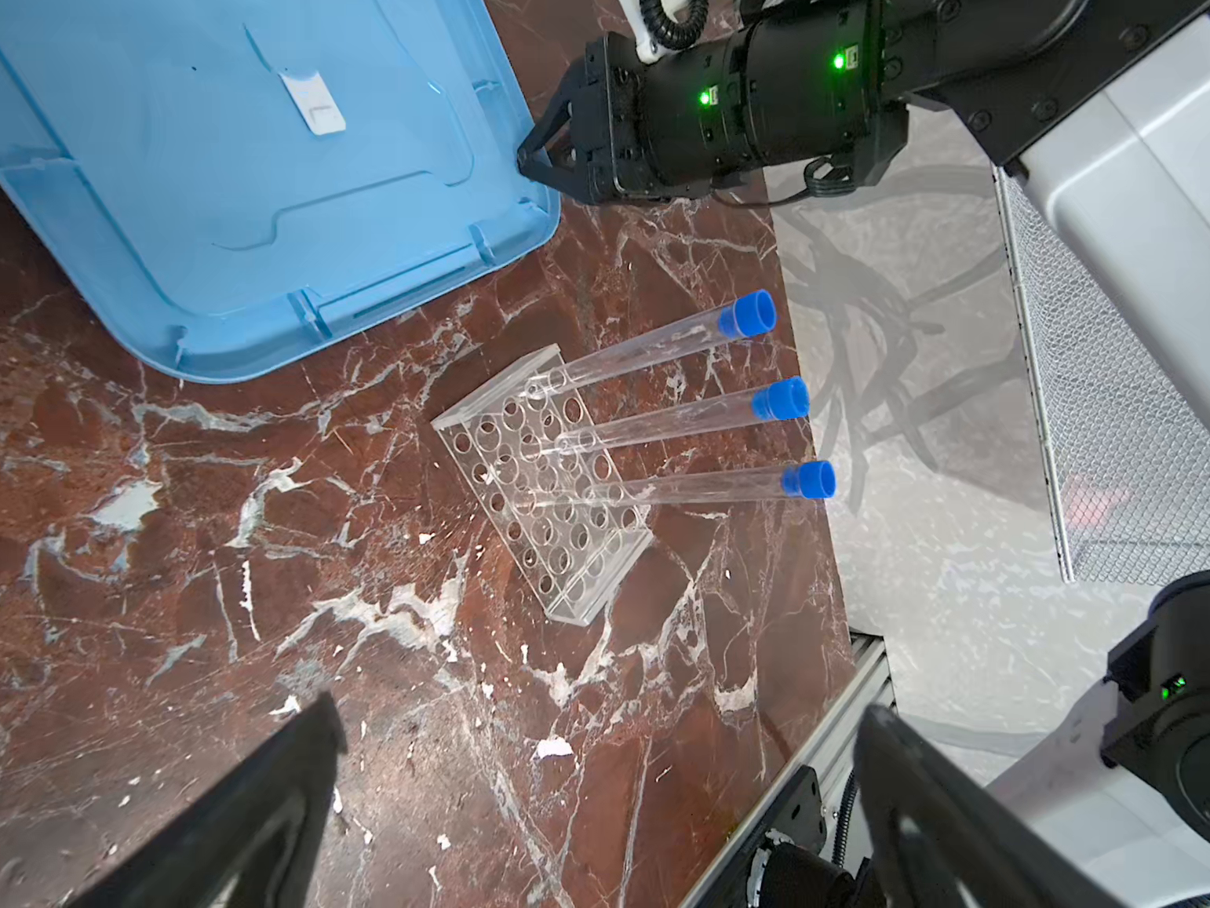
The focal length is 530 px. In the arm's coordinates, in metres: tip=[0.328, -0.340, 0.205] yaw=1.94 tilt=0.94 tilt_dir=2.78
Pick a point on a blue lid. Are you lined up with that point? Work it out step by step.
Blue lid: pixel (244, 137)
Where the gripper would land if lowered vertically: (291, 623)
Offset right in the picture: about -0.039 m
Offset up in the picture: about 0.198 m
Picture right, in the arm's axes = (cos(yaw), sin(yaw)) = (cos(1.94), sin(1.94)) = (-0.361, 0.933)
Picture up, in the arm's axes = (-sin(yaw), cos(yaw)) = (-0.933, -0.361)
Move = offset right * picture right + offset up * picture up = -0.039 * (-0.361, 0.933) + 0.198 * (-0.933, -0.361) = (-0.171, -0.108) m
New position = tip + move = (0.328, -0.340) + (-0.171, -0.108) = (0.157, -0.448) m
Length of the move = sqrt((-0.171)^2 + (-0.108)^2) = 0.202 m
Lined up (within 0.02 m)? 0.202 >= 0.02, so no
